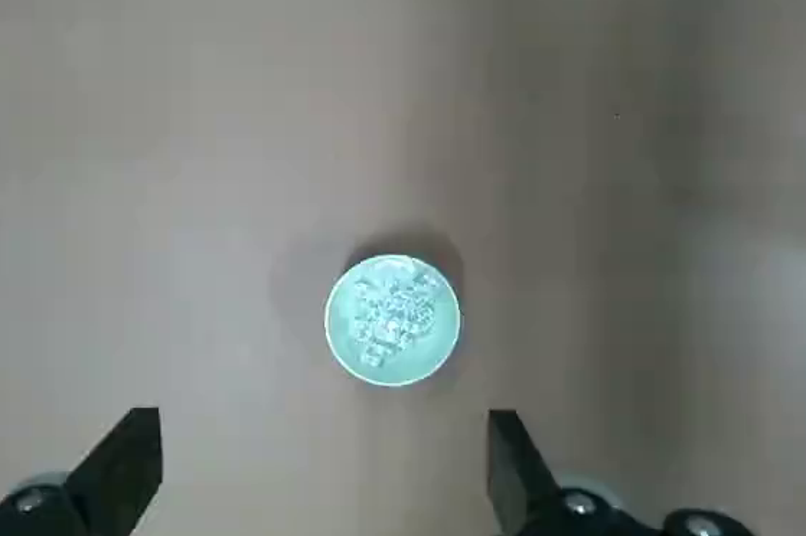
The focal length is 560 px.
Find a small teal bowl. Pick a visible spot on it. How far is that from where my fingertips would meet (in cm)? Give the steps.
Where the fingertips would meet: at (327, 418), depth ≈ 15.6 cm
Small teal bowl: at (414, 365), depth ≈ 58.5 cm
Forward = object depth − fingertip depth = 58.5 − 15.6 = 42.9 cm
Right of the fingertips ≈ 6.8 cm
Down from the fingertips ≈ 8.3 cm
Distance = √(forward² + right² + down²) = √(42.9² + 6.8² + 8.3²) = 44.2 cm
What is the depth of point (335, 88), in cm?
58.1
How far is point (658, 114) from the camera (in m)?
0.585
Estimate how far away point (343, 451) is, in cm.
62.6
